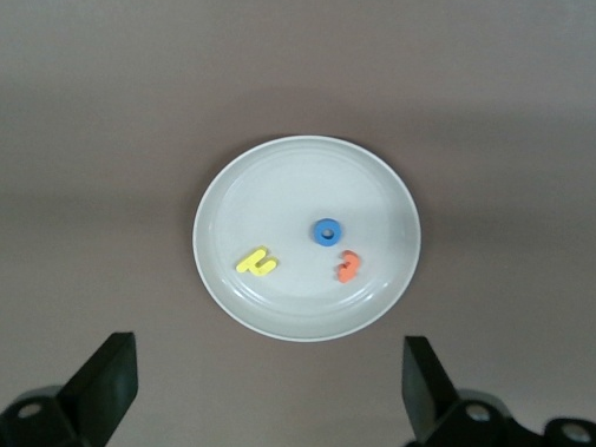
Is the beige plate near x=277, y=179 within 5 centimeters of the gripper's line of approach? Yes
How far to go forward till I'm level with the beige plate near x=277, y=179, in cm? 24.3 centimeters
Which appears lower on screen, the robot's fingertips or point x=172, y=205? The robot's fingertips
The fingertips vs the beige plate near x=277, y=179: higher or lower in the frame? Lower
